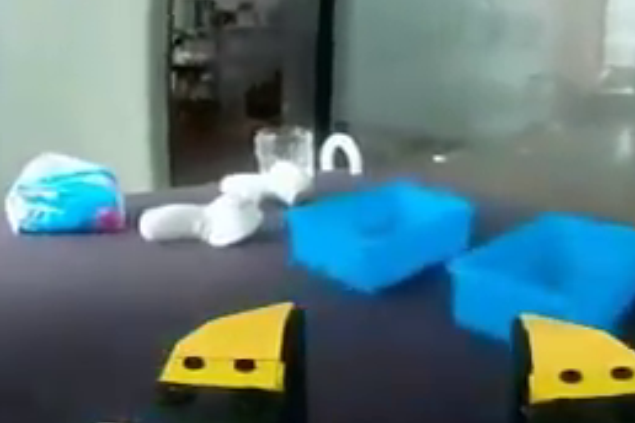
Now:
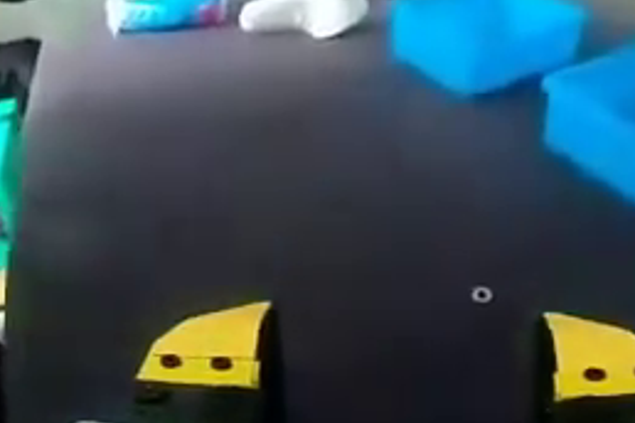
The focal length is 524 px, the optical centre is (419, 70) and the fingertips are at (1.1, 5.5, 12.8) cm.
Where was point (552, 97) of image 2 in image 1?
[457, 278]
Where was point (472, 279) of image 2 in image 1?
out of view
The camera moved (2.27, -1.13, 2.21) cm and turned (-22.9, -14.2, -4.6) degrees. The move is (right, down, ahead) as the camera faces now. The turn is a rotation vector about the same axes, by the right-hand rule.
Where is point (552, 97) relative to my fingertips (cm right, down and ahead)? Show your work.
In image 1: (457, 278)
Lens distortion: too large to triangulate
Estimated depth: about 35.5 cm
Right of the camera: about 9.2 cm
Down from the camera: about 1.8 cm
Offset = (right, down, depth) - fingertips = (9.2, 1.8, 35.5) - (1.1, 5.5, 12.8) = (8.1, -3.7, 22.7) cm
Between the fingers? no
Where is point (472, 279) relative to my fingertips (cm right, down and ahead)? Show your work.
In image 1: out of view, so can't triangulate
Estimated depth: about 25.6 cm
Right of the camera: about 2.7 cm
Down from the camera: about 10.9 cm
Offset = (right, down, depth) - fingertips = (2.7, 10.9, 25.6) - (1.1, 5.5, 12.8) = (1.6, 5.4, 12.8) cm
Between the fingers? no
